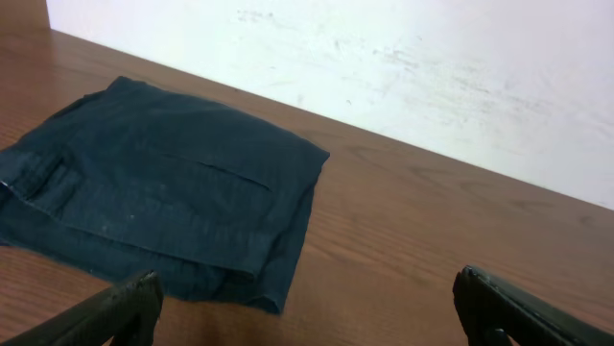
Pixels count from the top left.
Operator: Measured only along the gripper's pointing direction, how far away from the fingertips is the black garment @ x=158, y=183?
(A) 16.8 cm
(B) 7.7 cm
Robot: A
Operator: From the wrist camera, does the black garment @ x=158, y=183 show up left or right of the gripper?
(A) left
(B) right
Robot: A
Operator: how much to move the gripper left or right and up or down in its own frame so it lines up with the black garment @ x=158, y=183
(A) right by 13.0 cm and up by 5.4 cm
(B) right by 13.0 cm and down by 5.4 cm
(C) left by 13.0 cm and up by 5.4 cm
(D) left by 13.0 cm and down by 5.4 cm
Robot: D
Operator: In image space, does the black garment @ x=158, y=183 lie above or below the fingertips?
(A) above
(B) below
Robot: A
